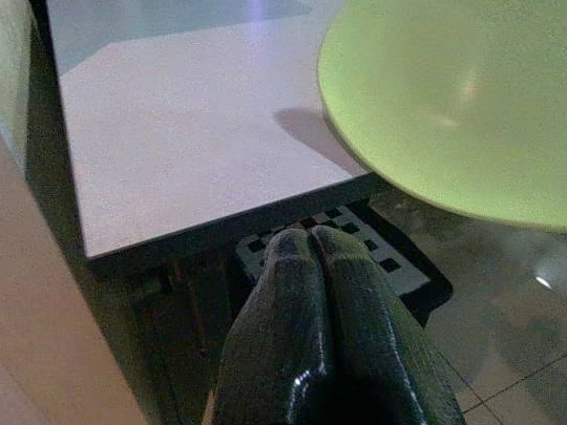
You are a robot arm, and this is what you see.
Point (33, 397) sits 0.47 m from the camera.
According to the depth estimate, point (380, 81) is 0.26 m from the camera.
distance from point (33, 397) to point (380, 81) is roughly 0.49 m
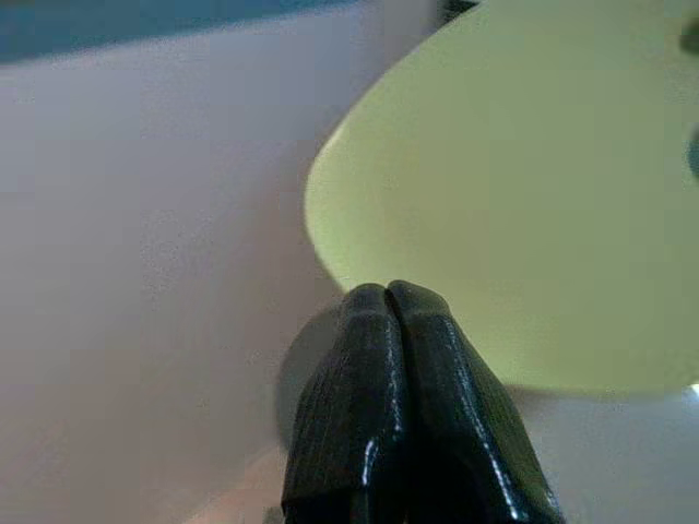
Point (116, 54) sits 0.31 m from the camera.
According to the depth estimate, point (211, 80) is 0.36 m from the camera.
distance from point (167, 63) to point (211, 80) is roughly 0.04 m
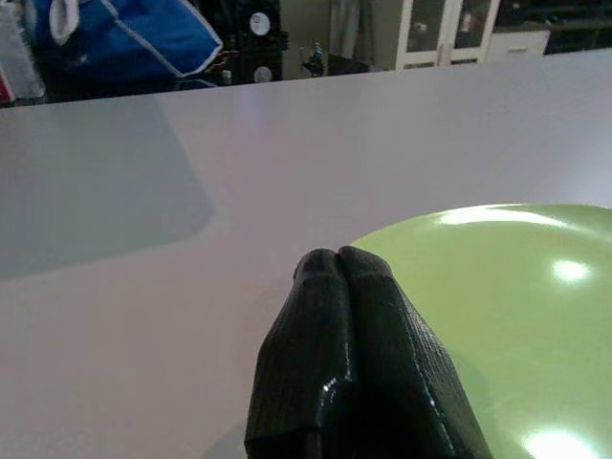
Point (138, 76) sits 0.63 m from the camera.
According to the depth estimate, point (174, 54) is 0.64 m from the camera.
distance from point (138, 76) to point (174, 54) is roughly 0.07 m
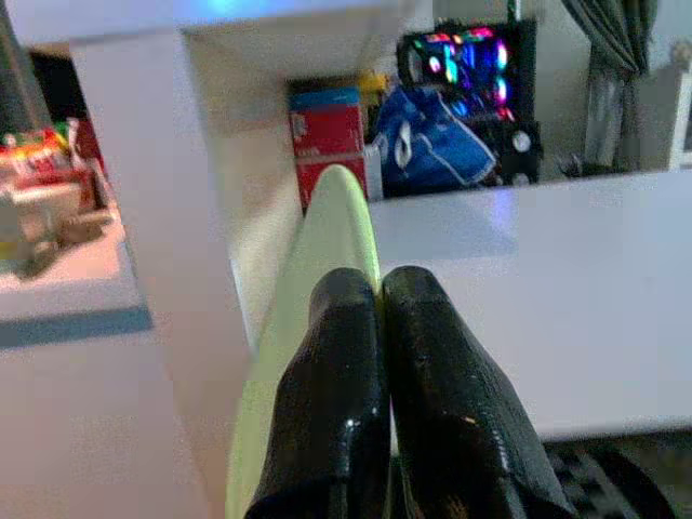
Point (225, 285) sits 0.41 m from the camera.
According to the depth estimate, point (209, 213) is 0.38 m from the camera.
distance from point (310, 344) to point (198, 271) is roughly 0.36 m
